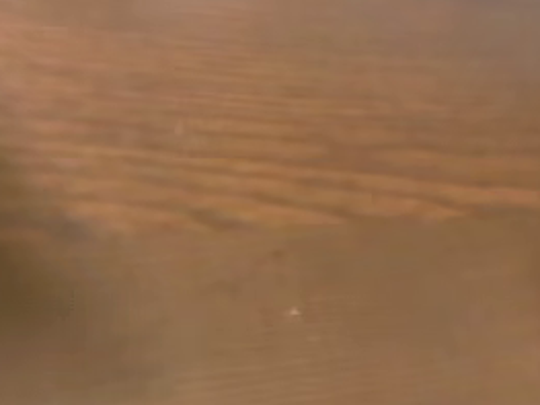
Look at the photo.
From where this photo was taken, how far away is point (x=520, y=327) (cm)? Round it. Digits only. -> 45
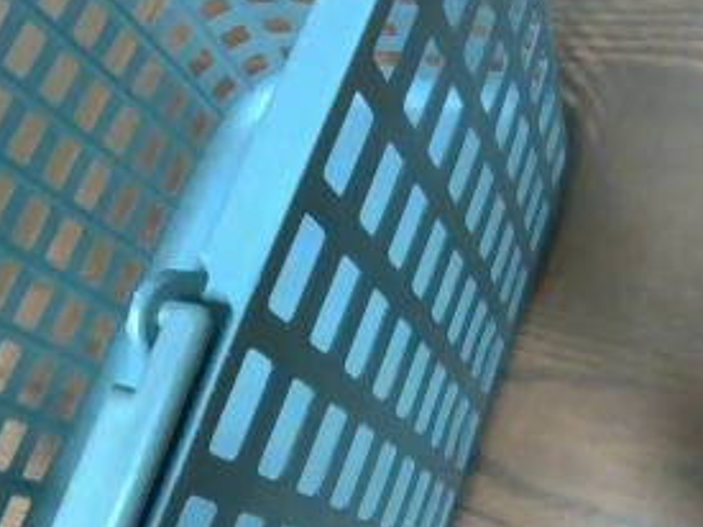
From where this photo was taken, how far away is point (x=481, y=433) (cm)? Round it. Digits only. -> 42
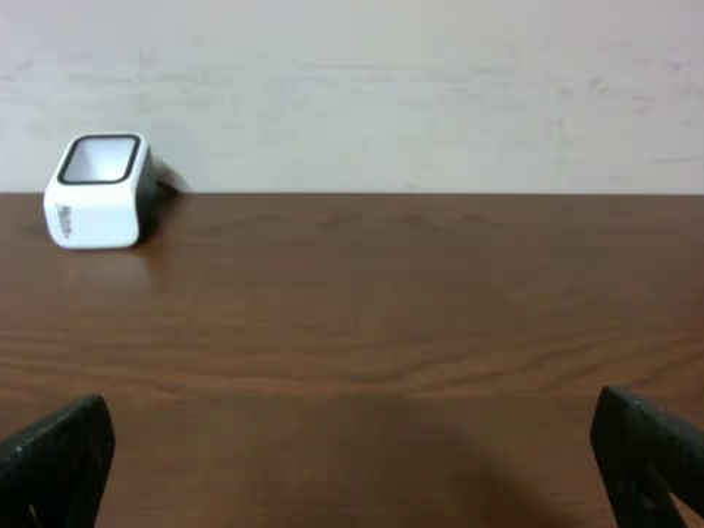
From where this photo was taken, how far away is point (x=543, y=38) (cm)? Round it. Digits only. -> 51
